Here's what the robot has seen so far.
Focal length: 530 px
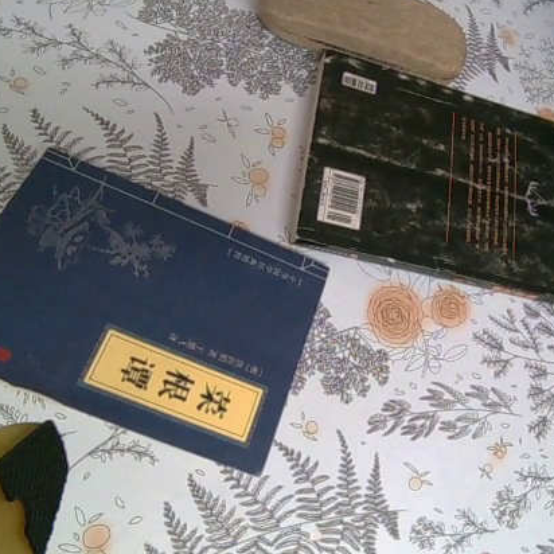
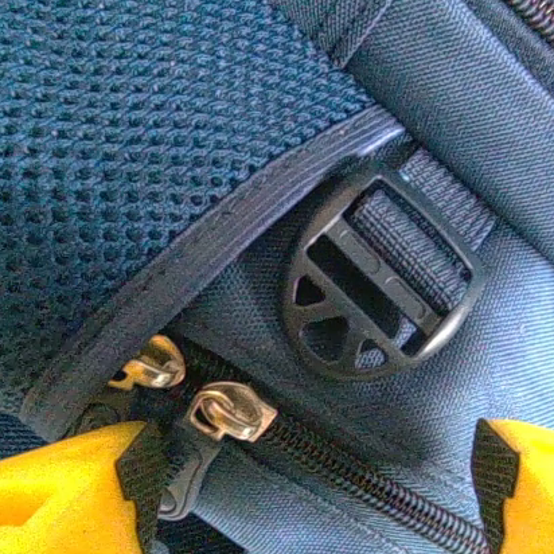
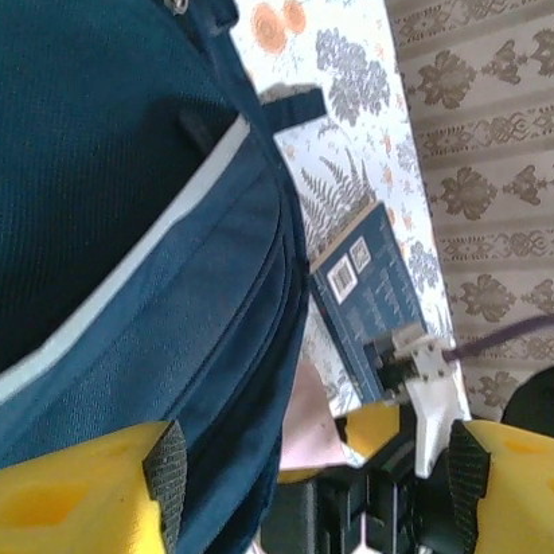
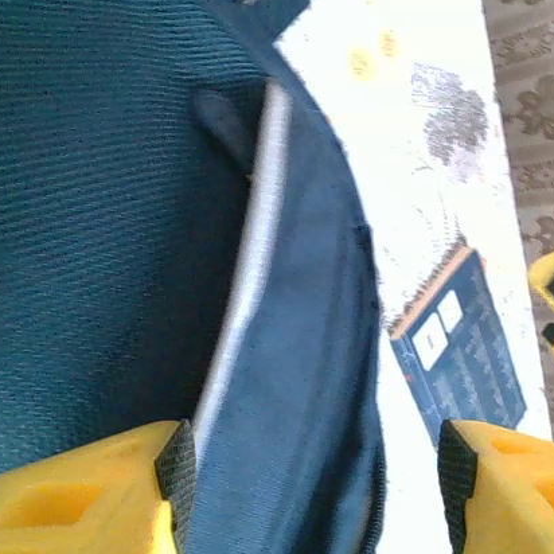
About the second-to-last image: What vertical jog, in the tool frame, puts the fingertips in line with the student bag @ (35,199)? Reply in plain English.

Estimate: 0.8 centimetres up.

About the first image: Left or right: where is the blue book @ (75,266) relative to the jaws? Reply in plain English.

Pretty sure it's left.

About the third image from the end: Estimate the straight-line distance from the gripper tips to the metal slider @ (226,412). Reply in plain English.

My estimate: 1.8 centimetres.

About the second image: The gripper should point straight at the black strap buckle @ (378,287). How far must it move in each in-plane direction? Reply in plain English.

Move 1.0 centimetres right and 2.6 centimetres up.

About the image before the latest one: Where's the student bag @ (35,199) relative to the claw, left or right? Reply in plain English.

The answer is left.

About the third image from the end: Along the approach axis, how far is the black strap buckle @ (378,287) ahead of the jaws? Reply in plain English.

Roughly 1.1 centimetres ahead of the tips.

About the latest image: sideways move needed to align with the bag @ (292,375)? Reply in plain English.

Maybe 0.7 centimetres left.

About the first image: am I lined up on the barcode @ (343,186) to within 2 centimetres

nope

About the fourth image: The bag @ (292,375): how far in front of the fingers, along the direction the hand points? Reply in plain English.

About 6.5 centimetres along the axis.

